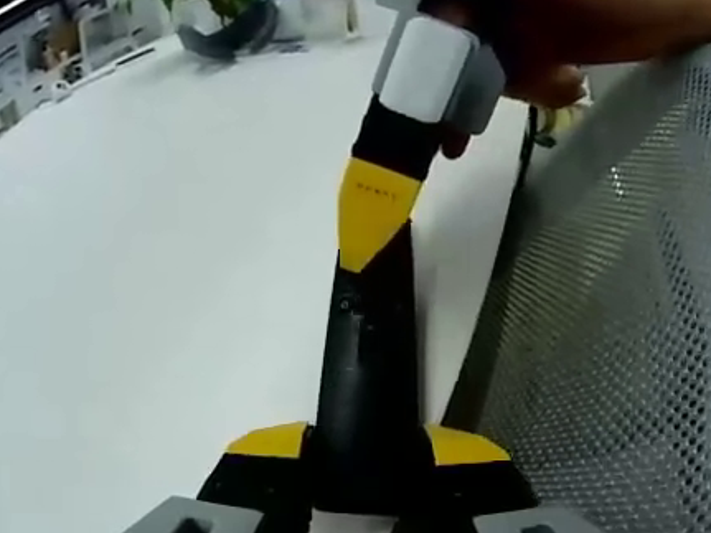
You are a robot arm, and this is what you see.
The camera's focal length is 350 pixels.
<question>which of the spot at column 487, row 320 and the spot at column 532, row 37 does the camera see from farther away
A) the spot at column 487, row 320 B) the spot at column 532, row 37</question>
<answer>A</answer>
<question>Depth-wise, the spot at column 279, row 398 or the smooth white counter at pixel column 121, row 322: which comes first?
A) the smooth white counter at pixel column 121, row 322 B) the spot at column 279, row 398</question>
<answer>B</answer>
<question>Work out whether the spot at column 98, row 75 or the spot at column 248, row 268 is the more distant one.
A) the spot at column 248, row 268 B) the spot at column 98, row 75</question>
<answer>B</answer>
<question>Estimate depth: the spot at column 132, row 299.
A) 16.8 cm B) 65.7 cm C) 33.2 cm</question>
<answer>A</answer>
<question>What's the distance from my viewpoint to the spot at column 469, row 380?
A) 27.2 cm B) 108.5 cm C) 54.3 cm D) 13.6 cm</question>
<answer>D</answer>
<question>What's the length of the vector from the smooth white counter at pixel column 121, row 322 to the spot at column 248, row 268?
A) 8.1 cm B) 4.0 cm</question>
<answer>A</answer>
